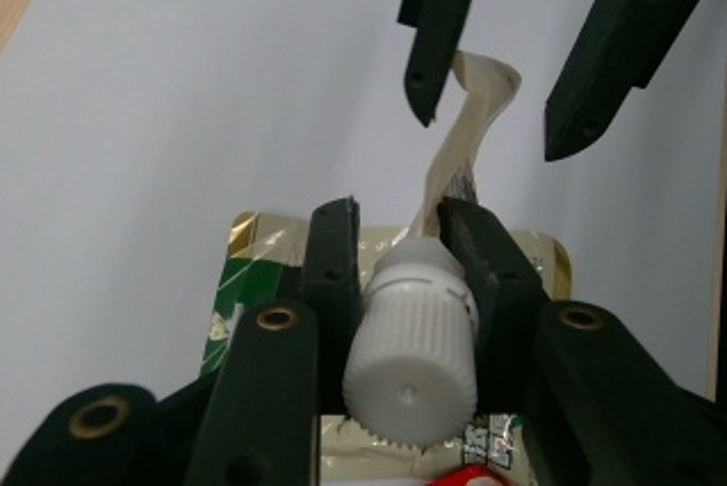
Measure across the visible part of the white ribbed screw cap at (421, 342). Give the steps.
Real span ≈ 1.8 cm
Edges: (354, 342), (472, 342)
Span in the image = 472 − 354 = 118 px
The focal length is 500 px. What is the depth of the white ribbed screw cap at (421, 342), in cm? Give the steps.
Depth = focal length × real span ÷ span in the image = 500 × 1.8 ÷ 118 = 7.6 cm
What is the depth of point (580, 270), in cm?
24.6
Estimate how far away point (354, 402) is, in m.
0.074
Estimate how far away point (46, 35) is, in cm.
38.3
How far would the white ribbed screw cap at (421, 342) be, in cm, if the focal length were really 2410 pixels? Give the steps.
Depth = focal length × real span ÷ span in the image = 2410 × 1.8 ÷ 118 = 36.8 cm
